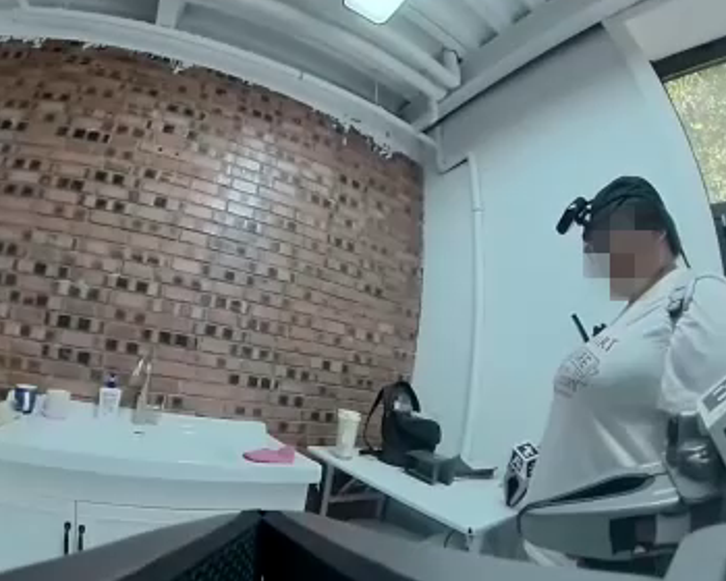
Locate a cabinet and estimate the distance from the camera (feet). x=44, y=511, 1 foot
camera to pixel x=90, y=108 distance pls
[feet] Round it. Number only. 3
